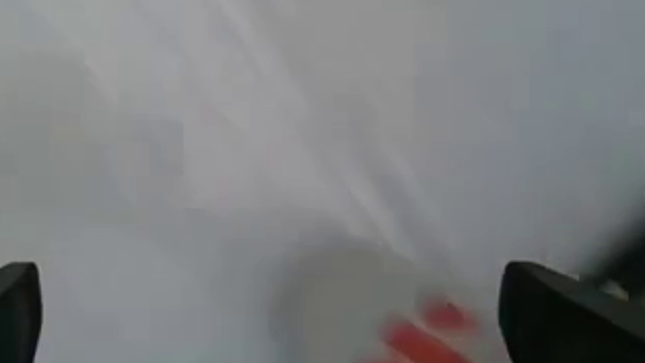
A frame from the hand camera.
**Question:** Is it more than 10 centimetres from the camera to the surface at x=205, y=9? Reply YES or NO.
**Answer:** YES

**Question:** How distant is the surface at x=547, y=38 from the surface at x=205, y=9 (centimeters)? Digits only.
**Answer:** 15.1

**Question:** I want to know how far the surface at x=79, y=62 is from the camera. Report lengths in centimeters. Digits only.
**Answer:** 22.9

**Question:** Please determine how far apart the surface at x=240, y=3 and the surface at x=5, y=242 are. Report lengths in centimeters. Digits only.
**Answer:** 12.3

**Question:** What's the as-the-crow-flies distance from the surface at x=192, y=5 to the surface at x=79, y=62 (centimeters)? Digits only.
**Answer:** 4.7

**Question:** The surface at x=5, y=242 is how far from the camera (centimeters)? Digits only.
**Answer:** 22.6

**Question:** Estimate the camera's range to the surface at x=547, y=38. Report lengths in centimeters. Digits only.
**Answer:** 30.6

